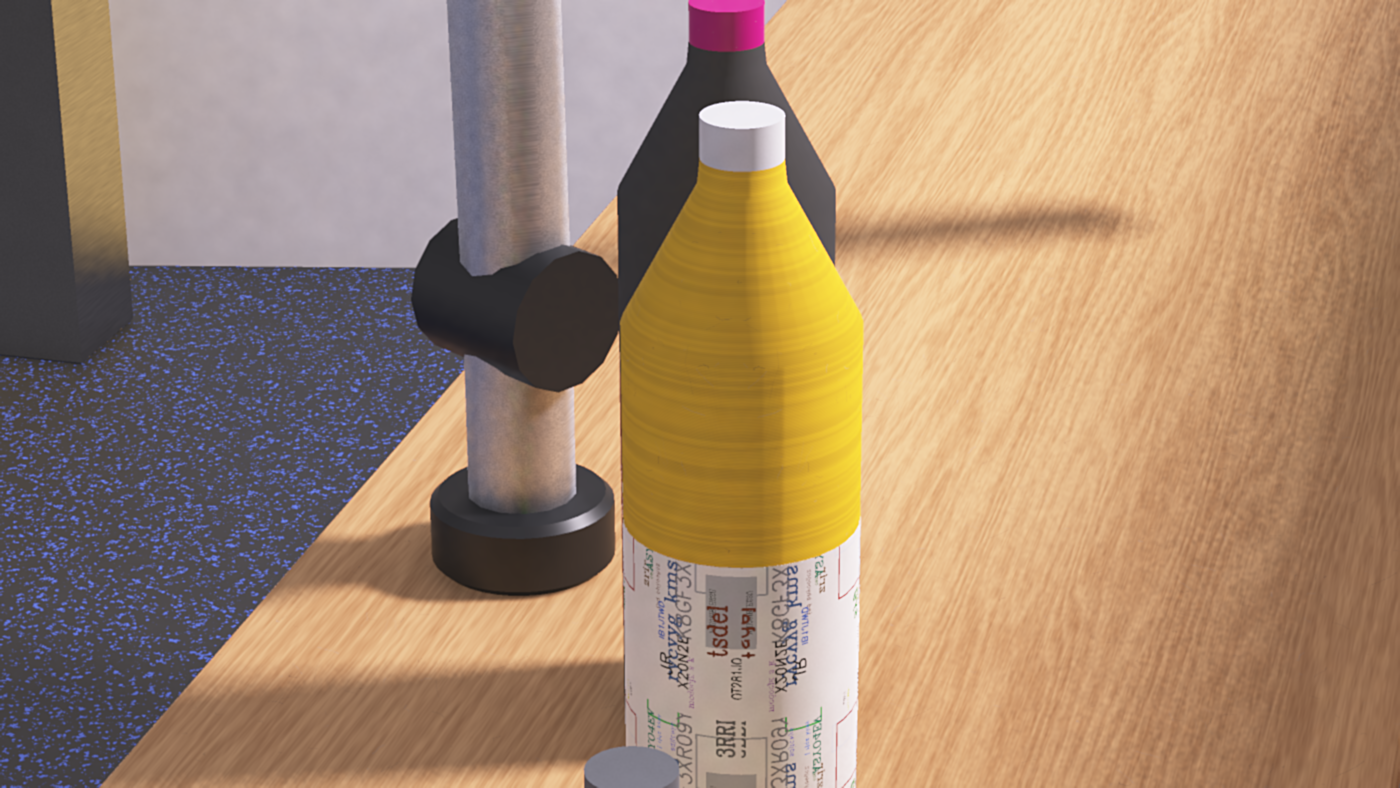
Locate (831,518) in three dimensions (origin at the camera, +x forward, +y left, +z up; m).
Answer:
(1.180, -0.047, -0.045)

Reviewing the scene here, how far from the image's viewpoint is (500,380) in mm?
1471

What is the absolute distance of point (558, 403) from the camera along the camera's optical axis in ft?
4.87

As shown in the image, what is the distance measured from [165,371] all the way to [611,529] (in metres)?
2.71

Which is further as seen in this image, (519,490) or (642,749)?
(519,490)

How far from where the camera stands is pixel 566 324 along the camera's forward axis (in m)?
1.46

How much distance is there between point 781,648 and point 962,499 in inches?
16.42

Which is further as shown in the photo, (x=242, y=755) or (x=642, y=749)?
(x=242, y=755)

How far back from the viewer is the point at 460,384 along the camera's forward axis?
1.73 m

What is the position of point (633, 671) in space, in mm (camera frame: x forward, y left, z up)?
(1219, 25, -103)

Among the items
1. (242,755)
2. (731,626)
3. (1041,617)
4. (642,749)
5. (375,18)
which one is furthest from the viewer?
(375,18)

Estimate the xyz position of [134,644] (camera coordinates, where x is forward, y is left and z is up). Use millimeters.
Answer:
(3459, 598, -265)

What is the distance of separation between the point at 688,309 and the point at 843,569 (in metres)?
0.12

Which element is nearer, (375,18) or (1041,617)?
(1041,617)

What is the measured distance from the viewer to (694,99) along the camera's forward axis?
1280 mm

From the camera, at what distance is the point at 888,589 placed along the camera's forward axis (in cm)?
150.2

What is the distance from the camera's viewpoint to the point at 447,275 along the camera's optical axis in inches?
57.75

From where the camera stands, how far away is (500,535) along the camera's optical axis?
148.2 centimetres

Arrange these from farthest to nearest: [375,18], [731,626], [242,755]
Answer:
[375,18] > [242,755] > [731,626]

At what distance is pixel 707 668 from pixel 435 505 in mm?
346

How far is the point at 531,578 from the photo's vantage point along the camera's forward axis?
148.9cm

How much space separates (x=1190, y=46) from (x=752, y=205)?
1183mm

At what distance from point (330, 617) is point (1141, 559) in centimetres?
37.8
